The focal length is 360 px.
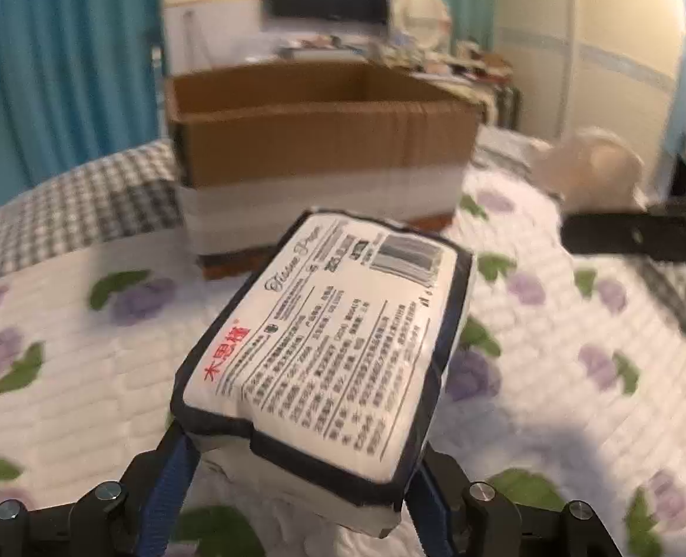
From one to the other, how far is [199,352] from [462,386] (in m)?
0.136

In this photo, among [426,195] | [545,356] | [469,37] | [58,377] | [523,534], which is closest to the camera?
[523,534]

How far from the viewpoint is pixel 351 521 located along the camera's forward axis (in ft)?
0.260

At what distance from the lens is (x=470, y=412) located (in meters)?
0.164

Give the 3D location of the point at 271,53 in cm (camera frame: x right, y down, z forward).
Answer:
(-28.8, -107.3, 145.1)

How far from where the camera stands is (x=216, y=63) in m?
1.566

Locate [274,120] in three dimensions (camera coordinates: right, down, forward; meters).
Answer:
(-0.031, -0.079, 0.166)

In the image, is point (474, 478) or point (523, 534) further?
point (474, 478)

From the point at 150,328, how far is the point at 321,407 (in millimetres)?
148

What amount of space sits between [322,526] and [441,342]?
86mm

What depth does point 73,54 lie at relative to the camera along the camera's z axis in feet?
3.846

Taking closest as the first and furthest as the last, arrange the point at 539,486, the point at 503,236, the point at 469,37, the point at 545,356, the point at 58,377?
the point at 539,486 < the point at 58,377 < the point at 545,356 < the point at 503,236 < the point at 469,37

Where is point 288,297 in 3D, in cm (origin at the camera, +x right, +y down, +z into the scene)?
(-1.7, 0.6, 11.2)

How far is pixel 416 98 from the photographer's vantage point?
309 millimetres

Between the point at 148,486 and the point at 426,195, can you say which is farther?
the point at 426,195

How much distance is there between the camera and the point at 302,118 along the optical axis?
0.171m

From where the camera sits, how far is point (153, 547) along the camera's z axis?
5.5 cm

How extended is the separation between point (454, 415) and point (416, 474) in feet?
0.288

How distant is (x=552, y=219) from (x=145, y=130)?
191.9 cm

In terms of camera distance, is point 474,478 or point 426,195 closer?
point 474,478

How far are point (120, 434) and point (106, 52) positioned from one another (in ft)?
6.489

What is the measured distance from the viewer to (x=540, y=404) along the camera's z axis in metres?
0.170

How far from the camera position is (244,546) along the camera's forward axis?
107 millimetres
